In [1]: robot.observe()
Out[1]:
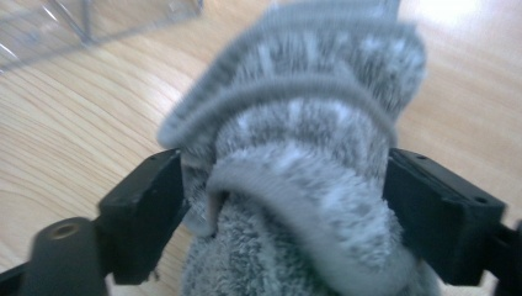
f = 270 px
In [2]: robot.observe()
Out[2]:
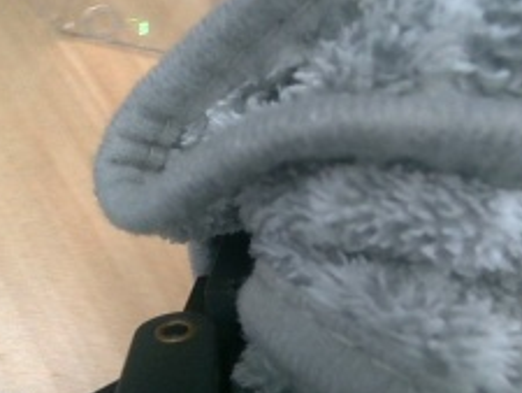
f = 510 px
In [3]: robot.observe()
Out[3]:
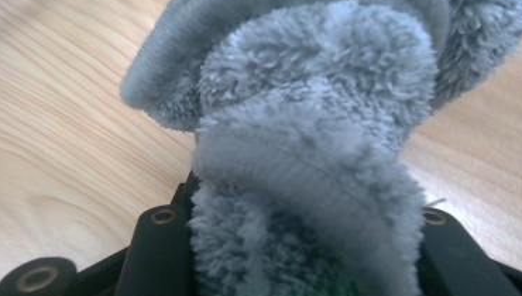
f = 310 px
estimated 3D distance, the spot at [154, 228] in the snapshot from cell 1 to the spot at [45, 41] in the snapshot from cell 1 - 19.0cm
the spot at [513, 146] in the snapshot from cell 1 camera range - 14.3cm
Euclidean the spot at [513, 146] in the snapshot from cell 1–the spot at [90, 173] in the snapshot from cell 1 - 23.1cm
